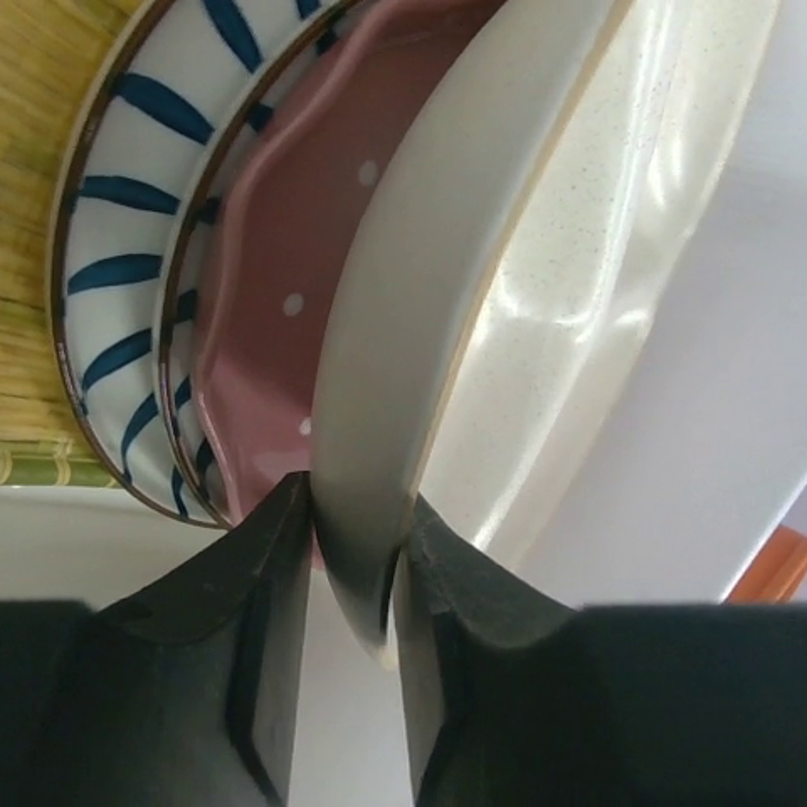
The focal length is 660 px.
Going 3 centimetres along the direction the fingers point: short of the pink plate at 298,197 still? Yes
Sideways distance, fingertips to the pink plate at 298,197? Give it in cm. 1.4 centimetres left
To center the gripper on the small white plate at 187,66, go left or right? Left
